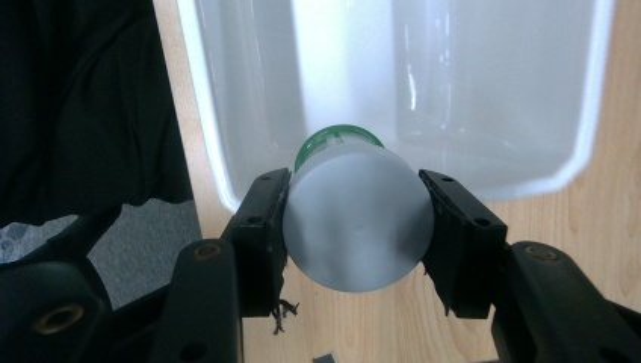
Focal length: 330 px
the spot at (x=371, y=170) observed depth - 85 millimeters
the bin at (x=467, y=91) observed depth - 268 millimeters
the spot at (x=145, y=322) observed depth - 64 millimeters
the bottle at (x=356, y=233) observed depth - 88 millimeters
the spot at (x=597, y=198) observed depth - 306 millimeters
the spot at (x=461, y=68) observed depth - 264 millimeters
camera-nearest of the spot at (x=366, y=176) and the spot at (x=183, y=56) - the spot at (x=366, y=176)
the spot at (x=215, y=220) camera range - 286 millimeters
